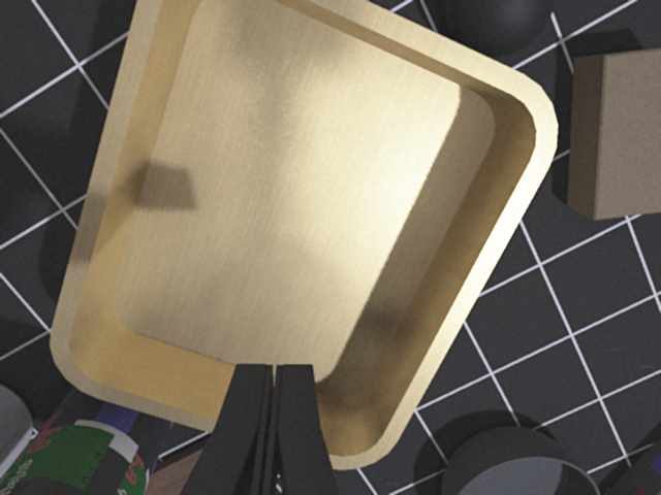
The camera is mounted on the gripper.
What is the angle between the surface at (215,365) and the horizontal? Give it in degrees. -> 89
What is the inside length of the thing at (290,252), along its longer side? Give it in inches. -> 6.5
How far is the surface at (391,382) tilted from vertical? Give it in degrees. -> 0
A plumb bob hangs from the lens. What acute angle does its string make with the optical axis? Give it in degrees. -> 19
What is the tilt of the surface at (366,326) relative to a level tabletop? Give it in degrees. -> 0
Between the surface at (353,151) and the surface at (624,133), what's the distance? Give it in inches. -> 4.4
